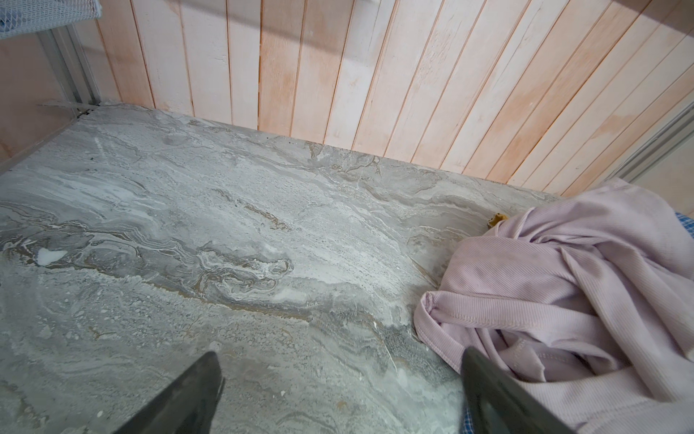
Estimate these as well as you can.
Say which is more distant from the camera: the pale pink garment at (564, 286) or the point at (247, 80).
The point at (247, 80)
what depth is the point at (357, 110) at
494 mm
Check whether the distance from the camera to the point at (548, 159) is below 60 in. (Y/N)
Y
